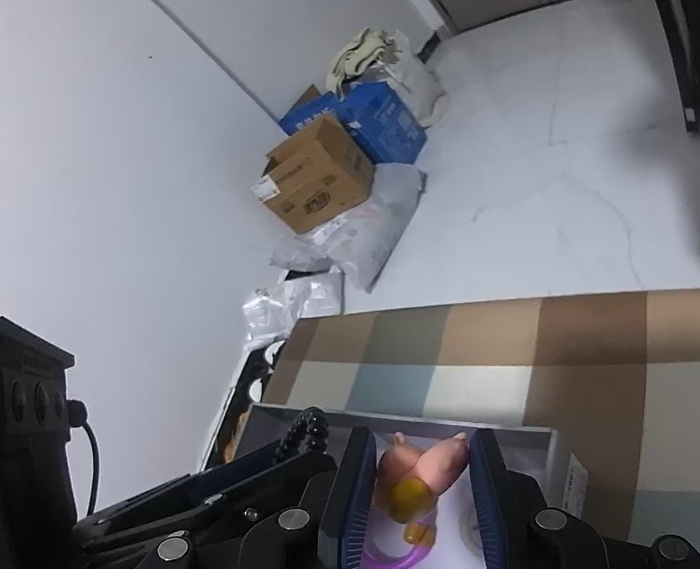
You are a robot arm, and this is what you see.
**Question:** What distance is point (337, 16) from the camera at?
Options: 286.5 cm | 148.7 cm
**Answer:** 148.7 cm

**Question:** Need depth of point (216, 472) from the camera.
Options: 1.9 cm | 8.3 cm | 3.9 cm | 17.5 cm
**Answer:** 17.5 cm

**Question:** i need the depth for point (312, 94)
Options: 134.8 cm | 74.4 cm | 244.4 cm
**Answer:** 134.8 cm

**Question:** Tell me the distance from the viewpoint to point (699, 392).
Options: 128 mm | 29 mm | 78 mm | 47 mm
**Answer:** 128 mm

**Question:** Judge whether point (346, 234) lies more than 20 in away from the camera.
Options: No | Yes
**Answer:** Yes

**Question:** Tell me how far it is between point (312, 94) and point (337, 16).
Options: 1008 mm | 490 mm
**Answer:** 490 mm

